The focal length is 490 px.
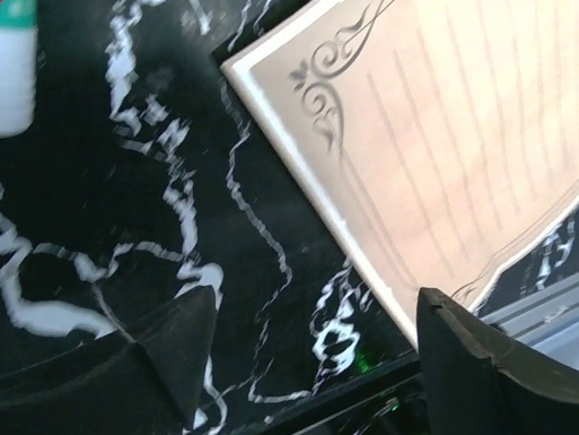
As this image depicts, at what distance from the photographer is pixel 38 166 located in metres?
0.13

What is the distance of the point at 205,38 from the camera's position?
0.442 ft

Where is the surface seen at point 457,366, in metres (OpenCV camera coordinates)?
(0.033, 0.029, 0.092)

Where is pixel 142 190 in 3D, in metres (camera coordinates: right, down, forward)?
(-0.043, -0.008, 0.150)

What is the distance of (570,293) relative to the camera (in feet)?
1.14

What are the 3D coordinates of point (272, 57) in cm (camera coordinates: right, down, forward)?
(-0.4, -4.5, 14.0)

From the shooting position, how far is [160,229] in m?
0.16

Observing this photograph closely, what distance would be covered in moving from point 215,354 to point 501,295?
19.0 centimetres

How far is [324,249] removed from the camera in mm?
199

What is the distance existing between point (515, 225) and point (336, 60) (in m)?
0.15

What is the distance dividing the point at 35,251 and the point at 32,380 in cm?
7.2

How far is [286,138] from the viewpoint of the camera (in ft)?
0.51

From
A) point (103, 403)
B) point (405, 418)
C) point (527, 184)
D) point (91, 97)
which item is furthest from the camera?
point (405, 418)

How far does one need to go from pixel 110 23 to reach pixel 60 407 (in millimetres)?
92

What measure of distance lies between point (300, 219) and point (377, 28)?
0.07m

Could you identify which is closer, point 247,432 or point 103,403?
point 103,403

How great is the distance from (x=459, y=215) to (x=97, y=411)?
18.5 centimetres

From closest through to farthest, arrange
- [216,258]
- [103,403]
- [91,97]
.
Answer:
[103,403] → [91,97] → [216,258]

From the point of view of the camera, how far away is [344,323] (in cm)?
23.3

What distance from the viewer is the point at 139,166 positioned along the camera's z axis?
0.14m

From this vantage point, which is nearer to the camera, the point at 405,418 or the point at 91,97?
the point at 91,97

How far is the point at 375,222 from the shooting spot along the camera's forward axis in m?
0.20

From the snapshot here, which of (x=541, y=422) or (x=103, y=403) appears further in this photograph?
(x=103, y=403)
